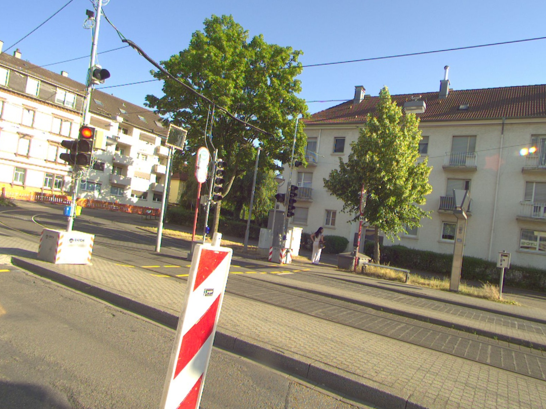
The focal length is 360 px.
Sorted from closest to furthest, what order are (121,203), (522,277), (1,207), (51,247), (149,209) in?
1. (51,247)
2. (522,277)
3. (1,207)
4. (149,209)
5. (121,203)

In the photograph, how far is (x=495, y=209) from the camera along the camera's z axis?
73.6ft

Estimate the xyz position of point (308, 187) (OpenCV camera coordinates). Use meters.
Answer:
(2.98, -1.29, 29.49)

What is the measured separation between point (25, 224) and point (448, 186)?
24.5 meters

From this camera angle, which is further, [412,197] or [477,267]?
[477,267]

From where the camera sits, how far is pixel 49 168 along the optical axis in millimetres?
45536

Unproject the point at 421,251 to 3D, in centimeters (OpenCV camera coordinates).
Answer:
(884, 271, 2089)

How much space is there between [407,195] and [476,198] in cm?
1223

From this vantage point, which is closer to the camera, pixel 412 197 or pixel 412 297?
pixel 412 297

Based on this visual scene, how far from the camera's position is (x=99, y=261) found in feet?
29.7

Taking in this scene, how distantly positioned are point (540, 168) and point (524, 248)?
6422 millimetres

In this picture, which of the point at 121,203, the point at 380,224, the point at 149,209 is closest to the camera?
the point at 380,224

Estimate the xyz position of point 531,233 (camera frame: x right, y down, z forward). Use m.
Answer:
(16.28, 1.75, 21.65)

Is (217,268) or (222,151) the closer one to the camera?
(217,268)

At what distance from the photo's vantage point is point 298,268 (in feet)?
47.0

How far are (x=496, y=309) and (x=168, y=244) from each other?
13.7 meters

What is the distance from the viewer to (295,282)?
33.0 ft

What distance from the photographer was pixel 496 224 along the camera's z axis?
2235cm

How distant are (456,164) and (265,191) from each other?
2309 cm

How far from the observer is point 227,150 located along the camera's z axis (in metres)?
19.7

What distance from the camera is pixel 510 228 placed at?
21888 millimetres

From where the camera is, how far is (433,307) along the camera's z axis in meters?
9.48

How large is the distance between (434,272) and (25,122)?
46.1 m
